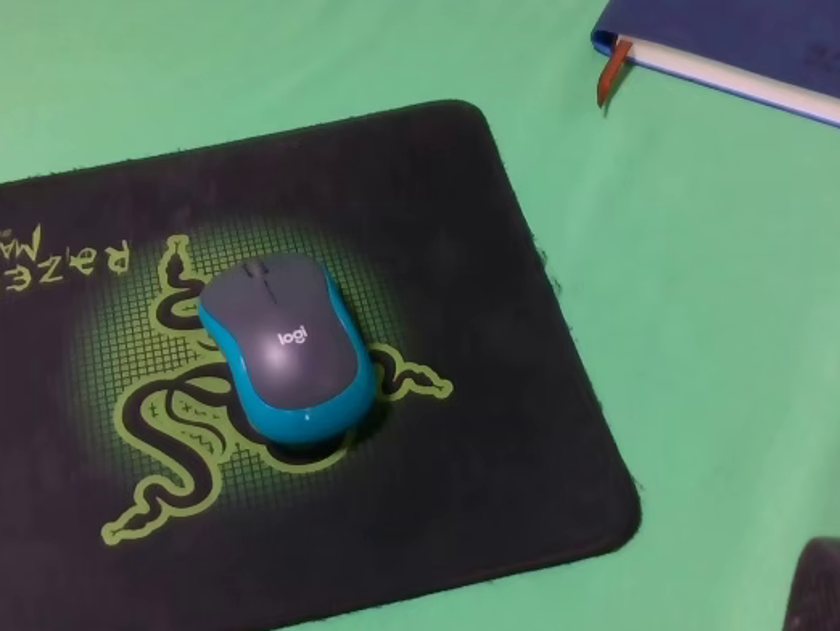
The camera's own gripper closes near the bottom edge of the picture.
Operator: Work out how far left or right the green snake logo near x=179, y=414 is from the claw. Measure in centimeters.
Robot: Left 6.5 centimeters.
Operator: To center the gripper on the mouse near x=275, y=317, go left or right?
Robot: Left.
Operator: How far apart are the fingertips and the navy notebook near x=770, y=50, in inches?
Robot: Approximately 16.8 inches.
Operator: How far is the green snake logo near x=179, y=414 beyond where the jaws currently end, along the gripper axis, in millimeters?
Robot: Approximately 254 millimeters.
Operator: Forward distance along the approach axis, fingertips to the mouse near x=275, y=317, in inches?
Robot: Approximately 9.8 inches.
